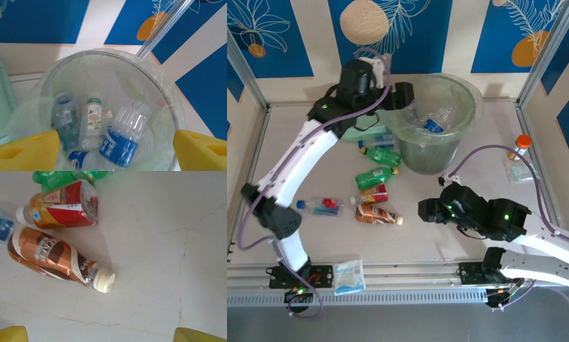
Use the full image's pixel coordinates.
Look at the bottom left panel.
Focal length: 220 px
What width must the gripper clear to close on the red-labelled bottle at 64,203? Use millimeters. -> 57 millimeters.
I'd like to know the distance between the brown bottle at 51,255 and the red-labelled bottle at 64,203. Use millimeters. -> 73 millimeters.
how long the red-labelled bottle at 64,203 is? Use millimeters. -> 124 millimeters.
